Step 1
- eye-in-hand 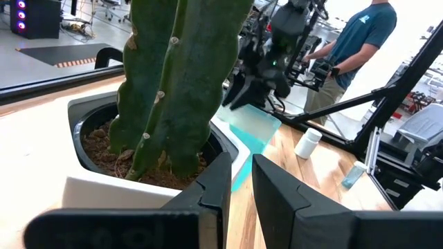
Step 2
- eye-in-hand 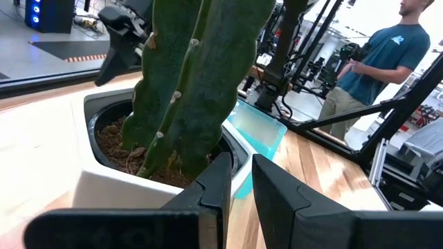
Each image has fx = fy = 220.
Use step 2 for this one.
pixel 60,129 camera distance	338 millimetres
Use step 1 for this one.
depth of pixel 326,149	693 millimetres
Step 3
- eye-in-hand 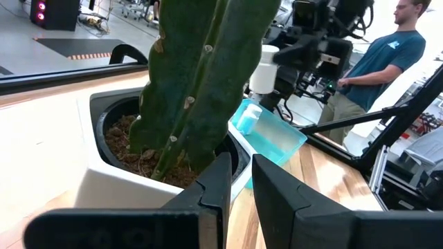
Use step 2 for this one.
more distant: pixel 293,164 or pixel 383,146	Pixel 383,146
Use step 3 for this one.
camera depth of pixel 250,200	379 millimetres
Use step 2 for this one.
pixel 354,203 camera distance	496 millimetres
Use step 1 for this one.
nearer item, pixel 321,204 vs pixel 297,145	Pixel 321,204
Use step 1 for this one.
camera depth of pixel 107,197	121 millimetres
